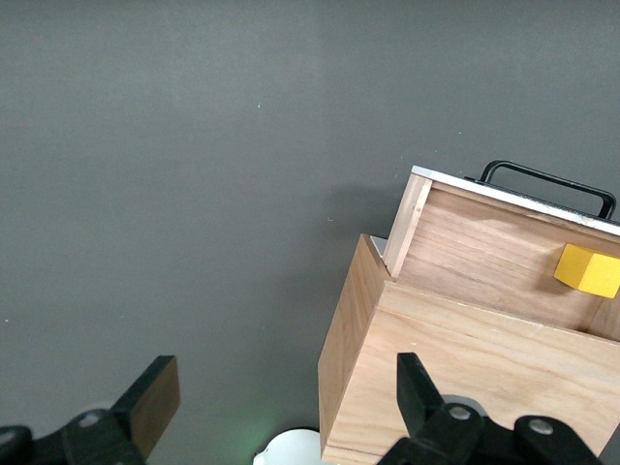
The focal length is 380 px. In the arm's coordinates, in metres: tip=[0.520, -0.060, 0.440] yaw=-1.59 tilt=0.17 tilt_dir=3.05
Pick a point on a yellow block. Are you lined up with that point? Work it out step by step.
Yellow block: at (588, 270)
Where the gripper would land: (309, 205)
Error right in the picture ≈ 0.337 m
Error up in the picture ≈ -0.057 m
Picture right, in the arm's axes = (cos(yaw), sin(yaw)) = (cos(-1.59), sin(-1.59)) = (-0.019, -1.000)
Picture up, in the arm's axes = (-sin(yaw), cos(yaw)) = (1.000, -0.019)
Move = error right * picture right + error up * picture up = 0.337 * (-0.019, -1.000) + (-0.057) * (1.000, -0.019) = (-0.063, -0.336) m
Goal = tip + move = (0.520, -0.060) + (-0.063, -0.336) = (0.457, -0.396) m
Length of the move = sqrt((-0.063)^2 + (-0.336)^2) = 0.342 m
Lined up (within 0.02 m)? 0.342 >= 0.02, so no
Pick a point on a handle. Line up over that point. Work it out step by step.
Handle: at (567, 183)
Where the gripper would land: (309, 205)
Error right in the picture ≈ 0.314 m
Error up in the picture ≈ 0.045 m
Picture right, in the arm's axes = (cos(yaw), sin(yaw)) = (cos(-1.59), sin(-1.59)) = (-0.019, -1.000)
Picture up, in the arm's axes = (-sin(yaw), cos(yaw)) = (1.000, -0.019)
Move = error right * picture right + error up * picture up = 0.314 * (-0.019, -1.000) + 0.045 * (1.000, -0.019) = (0.039, -0.315) m
Goal = tip + move = (0.520, -0.060) + (0.039, -0.315) = (0.559, -0.375) m
Length of the move = sqrt(0.039^2 + (-0.315)^2) = 0.317 m
Already lined up (within 0.02 m)? 0.317 >= 0.02, so no
